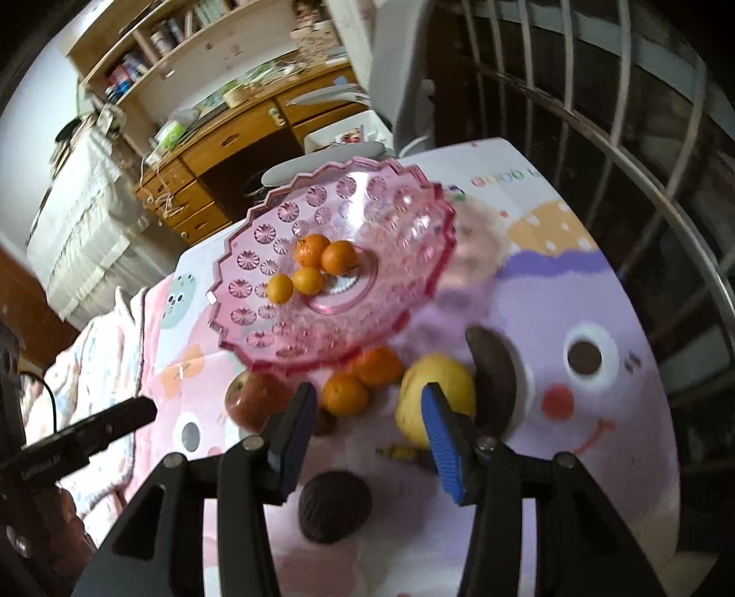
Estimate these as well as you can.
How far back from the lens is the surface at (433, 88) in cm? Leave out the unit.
51.0
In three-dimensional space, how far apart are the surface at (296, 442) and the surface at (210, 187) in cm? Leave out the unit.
140.8
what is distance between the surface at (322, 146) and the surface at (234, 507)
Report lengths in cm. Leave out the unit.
99.1
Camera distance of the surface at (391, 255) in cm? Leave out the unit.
30.4
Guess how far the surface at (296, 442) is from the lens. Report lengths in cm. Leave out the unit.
8.5
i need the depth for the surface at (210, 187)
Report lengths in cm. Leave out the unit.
109.0
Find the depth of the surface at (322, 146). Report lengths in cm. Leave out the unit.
81.6
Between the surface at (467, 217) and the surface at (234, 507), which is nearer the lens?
surface at (234, 507)
